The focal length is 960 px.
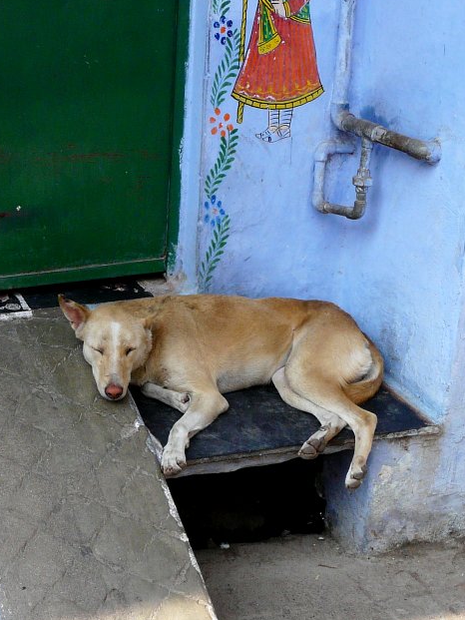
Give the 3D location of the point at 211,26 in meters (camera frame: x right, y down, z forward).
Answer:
(-0.11, -1.44, 4.89)

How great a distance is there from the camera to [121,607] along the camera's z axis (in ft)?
12.2

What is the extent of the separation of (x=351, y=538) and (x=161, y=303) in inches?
61.6

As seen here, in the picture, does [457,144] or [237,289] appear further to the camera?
[237,289]

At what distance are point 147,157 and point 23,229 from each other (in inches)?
29.9

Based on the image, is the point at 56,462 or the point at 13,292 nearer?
the point at 56,462

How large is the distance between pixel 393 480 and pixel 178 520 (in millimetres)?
1274

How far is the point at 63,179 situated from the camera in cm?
497

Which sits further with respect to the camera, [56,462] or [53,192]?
[53,192]

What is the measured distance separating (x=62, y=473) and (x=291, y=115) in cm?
225

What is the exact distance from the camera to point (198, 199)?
5.17 m

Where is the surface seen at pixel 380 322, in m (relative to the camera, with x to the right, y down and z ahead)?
(0.78, 0.07, 5.10)

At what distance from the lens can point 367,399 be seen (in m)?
4.83

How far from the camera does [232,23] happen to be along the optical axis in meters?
4.88

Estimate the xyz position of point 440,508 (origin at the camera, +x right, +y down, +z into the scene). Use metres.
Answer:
(1.08, 1.03, 5.01)

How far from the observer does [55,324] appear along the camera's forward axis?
15.5ft

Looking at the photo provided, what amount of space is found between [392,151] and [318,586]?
2176 millimetres

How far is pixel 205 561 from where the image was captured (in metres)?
4.74

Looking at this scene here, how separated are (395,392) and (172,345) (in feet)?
3.98

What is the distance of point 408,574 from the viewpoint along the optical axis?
4.79m

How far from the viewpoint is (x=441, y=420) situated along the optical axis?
4.76 m
